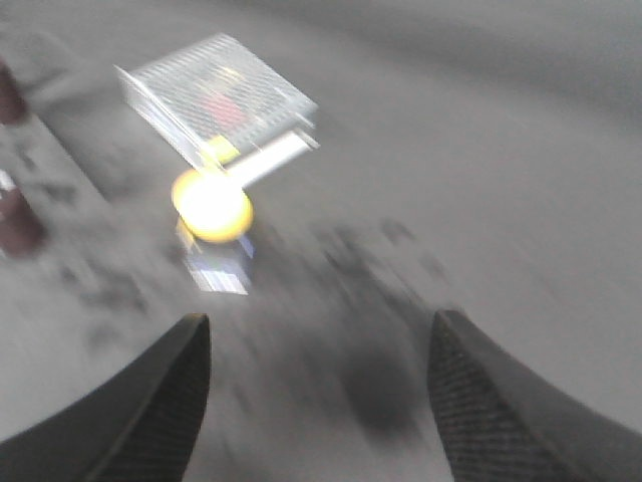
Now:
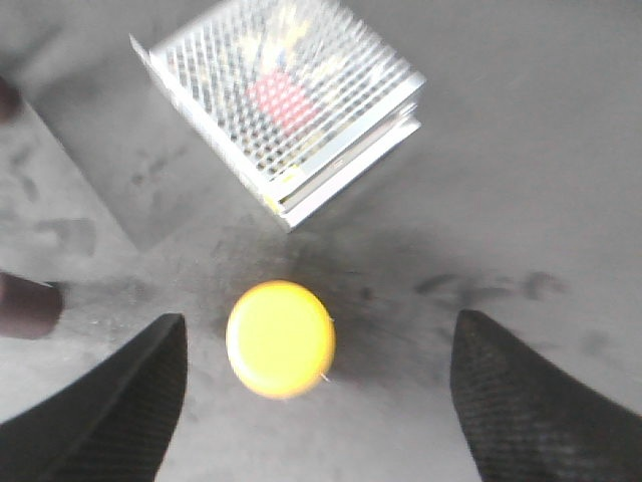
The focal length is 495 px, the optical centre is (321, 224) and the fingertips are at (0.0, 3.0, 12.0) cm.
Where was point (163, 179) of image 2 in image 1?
[130, 161]
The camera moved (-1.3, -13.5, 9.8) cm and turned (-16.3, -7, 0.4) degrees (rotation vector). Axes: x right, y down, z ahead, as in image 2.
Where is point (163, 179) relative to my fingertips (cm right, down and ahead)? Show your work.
Match in image 1: (130, 161)
Lens distortion: small
With the camera's turn undone = (130, 161) rotated by (16.3, 7, -0.4) degrees = (184, 15)
Disparity in y = 15 − 179 = -164 px
Pixels from centre = 15 − 224 = -209 px
Depth = (focal length × move down − pixels from centre × move ahead) / disparity = (495 × (-13.5) − (-209) × 9.8) / (-164) = (-6682.5 − (-2048.2)) / (-164) = -4634.3 / (-164) = 28.3 cm
Right of the camera = (x − centre x) × depth / focal length = (163 − 321) × 28.3 / 495 = -9.0 cm
Down from the camera = (y − centre y) × depth / focal length = (179 − 224) × 28.3 / 495 = -2.6 cm
Offset = (right, down, depth) − fingertips = (-9.0, -2.6, 28.3) − (0.0, 3.0, 12.0) = (-9.0, -5.6, 16.3) cm
Between the fingers? no
